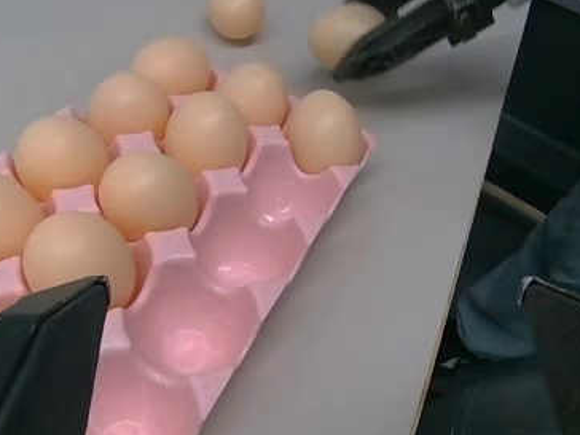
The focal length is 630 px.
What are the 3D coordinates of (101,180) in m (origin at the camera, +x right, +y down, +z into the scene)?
(-0.075, -0.015, 0.248)

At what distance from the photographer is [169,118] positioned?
287 mm

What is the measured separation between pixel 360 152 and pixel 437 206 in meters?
0.06

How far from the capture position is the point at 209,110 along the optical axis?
0.28 metres

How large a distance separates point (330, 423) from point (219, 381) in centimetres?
5.8

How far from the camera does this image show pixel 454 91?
1.426ft

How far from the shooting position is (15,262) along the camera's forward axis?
8.69 inches

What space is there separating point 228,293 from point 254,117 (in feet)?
0.35

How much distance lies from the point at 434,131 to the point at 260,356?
206 millimetres

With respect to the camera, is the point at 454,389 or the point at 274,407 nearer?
the point at 274,407

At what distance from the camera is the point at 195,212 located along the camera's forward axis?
0.26 metres

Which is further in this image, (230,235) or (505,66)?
(505,66)

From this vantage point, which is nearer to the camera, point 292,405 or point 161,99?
point 292,405

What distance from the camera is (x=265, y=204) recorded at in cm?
29.0

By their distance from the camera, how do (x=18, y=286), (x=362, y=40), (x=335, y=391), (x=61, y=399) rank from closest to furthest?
(x=61, y=399) < (x=18, y=286) < (x=335, y=391) < (x=362, y=40)

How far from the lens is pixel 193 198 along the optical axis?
259 mm

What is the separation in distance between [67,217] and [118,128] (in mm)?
74

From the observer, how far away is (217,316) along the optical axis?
0.24 meters

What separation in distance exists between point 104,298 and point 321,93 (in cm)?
23.5

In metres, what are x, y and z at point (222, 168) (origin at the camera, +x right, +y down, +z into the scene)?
(-0.030, -0.022, 0.281)

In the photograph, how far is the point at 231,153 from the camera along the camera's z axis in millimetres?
284

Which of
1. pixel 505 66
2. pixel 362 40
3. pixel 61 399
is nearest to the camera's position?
pixel 61 399

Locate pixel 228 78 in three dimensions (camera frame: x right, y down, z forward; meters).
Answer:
(-0.031, -0.069, 0.320)
